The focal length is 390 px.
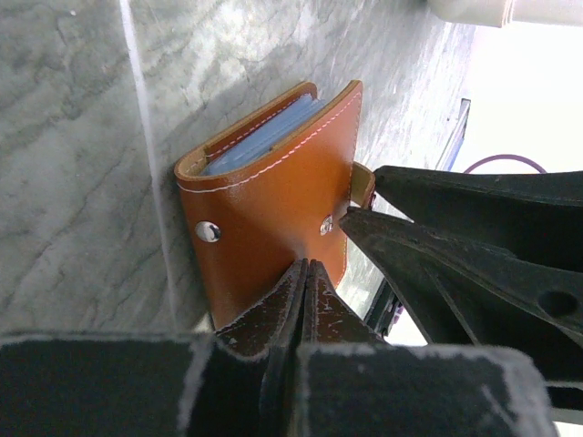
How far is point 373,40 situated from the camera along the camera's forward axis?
0.186 m

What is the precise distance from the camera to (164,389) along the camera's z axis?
3.2 centimetres

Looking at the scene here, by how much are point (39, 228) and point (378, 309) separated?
1.182ft

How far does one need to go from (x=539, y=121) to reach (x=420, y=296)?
1.637 feet

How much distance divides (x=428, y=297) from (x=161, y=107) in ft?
0.384

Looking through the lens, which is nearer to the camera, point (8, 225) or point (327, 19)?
point (8, 225)

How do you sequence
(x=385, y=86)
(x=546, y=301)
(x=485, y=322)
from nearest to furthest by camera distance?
1. (x=546, y=301)
2. (x=485, y=322)
3. (x=385, y=86)

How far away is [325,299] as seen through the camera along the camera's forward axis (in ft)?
0.334

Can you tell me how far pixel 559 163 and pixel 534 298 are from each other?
564mm

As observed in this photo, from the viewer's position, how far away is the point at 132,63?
3.27 inches

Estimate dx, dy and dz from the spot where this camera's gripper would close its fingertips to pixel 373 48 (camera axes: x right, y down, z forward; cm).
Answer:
(3.4, -10.1, 4.0)

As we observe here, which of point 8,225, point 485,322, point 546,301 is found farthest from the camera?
point 485,322

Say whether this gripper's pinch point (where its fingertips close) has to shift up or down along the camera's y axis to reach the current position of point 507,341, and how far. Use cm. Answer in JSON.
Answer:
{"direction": "down", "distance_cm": 2.4}

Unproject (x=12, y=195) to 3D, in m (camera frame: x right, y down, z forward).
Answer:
(-0.048, -0.004, 0.072)

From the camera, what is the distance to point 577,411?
115 mm

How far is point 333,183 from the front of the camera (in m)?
0.146

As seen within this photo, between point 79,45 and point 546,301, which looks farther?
point 546,301

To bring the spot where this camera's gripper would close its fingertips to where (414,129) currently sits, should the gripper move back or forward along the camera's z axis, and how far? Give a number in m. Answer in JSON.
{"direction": "forward", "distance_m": 0.166}

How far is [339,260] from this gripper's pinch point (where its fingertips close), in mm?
41

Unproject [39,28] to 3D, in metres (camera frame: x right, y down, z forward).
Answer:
(-0.041, -0.031, 0.067)

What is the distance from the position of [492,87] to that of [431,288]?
19.11 inches

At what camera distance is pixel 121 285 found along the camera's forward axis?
10.0cm

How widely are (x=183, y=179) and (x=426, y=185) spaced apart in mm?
96

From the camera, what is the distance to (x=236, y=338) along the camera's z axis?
3.03 inches

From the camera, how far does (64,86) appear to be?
0.240 feet

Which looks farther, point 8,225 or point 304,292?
point 304,292

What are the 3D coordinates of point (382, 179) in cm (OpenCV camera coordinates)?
(3.8, -1.6, 16.3)
